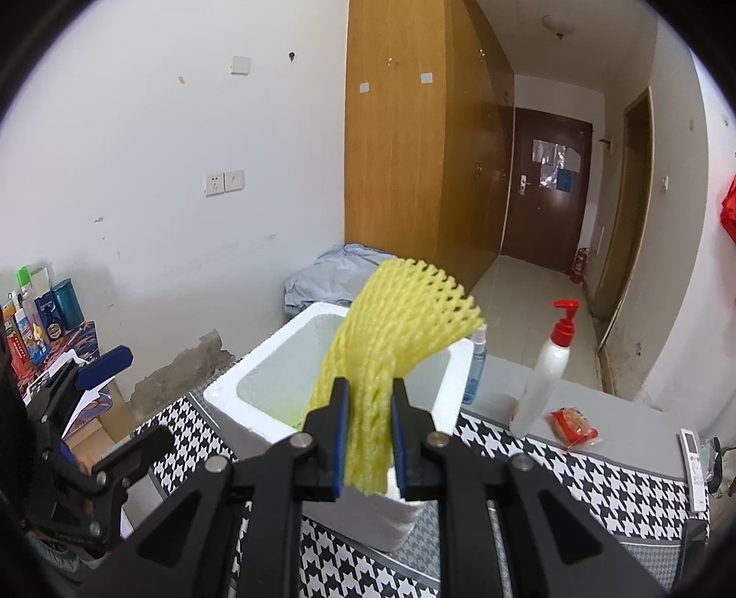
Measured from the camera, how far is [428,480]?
0.066 m

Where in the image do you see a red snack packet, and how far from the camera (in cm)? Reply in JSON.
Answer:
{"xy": [571, 426], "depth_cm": 30.8}

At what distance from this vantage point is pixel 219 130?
818mm

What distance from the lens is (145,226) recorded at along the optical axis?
73.0cm

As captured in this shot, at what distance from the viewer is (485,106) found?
60.04 inches

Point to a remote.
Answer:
(692, 460)

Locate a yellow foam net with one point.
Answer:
(396, 331)

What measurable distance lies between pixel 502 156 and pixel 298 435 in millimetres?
3131

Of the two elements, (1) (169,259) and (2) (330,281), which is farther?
(2) (330,281)

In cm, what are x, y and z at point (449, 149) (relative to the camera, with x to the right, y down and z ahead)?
(39.8, -80.8, 118.3)

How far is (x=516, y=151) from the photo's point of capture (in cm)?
277.7

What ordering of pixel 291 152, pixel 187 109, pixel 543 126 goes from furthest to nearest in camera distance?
pixel 543 126, pixel 291 152, pixel 187 109

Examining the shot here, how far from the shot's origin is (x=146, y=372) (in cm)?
86.9

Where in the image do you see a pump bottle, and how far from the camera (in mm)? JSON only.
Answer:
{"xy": [548, 368], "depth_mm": 276}

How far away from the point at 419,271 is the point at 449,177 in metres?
1.368

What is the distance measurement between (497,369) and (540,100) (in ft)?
12.462

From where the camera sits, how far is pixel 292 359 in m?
0.264

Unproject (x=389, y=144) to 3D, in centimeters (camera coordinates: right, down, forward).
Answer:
(10.8, -87.2, 126.9)

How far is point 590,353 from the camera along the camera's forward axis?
5.427 ft

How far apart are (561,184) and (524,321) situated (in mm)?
2083
